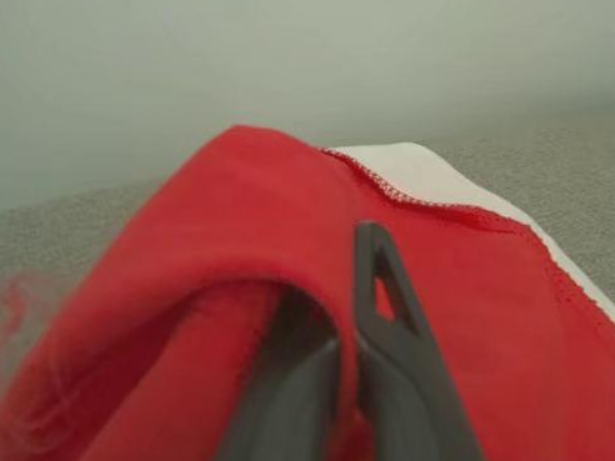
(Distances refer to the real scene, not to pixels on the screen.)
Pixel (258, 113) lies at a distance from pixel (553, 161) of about 219 mm.
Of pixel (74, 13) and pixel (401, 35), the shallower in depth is pixel (74, 13).
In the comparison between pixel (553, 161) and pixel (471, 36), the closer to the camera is pixel (553, 161).
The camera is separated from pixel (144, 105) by 404 mm.
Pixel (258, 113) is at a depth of 434 mm.
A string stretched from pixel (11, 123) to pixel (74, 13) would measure 83 mm.
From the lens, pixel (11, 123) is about 386 mm away.
